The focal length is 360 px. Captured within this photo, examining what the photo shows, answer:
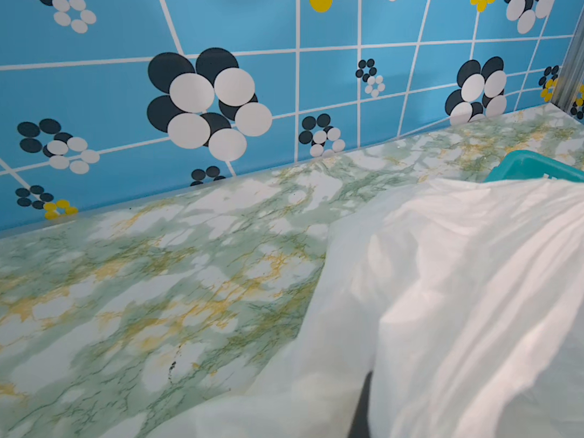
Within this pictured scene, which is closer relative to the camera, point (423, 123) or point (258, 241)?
point (258, 241)

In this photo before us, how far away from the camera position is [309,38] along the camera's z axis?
52.1 centimetres

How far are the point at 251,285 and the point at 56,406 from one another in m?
0.191

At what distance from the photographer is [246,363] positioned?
0.408 metres

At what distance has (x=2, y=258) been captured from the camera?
549mm

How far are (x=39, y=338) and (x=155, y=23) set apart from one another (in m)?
0.348

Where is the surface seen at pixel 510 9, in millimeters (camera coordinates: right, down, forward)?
(384, -348, 547)

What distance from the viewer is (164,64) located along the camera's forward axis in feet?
1.680

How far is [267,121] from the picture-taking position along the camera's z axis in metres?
0.592

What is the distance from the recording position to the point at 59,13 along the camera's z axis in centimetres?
45.8

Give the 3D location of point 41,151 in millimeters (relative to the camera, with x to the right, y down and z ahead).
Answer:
(-308, -86, 555)

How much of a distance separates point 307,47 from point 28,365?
46.5 cm

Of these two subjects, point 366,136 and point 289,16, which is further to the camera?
point 366,136

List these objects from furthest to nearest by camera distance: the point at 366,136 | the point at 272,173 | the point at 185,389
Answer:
the point at 366,136 > the point at 272,173 > the point at 185,389

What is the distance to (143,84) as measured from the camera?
1.717 ft

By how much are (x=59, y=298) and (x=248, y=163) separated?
285 millimetres

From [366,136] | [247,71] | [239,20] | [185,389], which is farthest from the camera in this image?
[366,136]

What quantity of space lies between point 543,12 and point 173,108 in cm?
65.6

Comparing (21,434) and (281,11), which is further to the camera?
(281,11)

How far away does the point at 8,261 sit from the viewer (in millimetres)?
544

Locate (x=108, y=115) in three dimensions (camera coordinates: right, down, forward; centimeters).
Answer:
(-23.0, -13.1, 54.1)

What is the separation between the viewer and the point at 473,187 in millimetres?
117

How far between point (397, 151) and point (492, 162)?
16.8cm
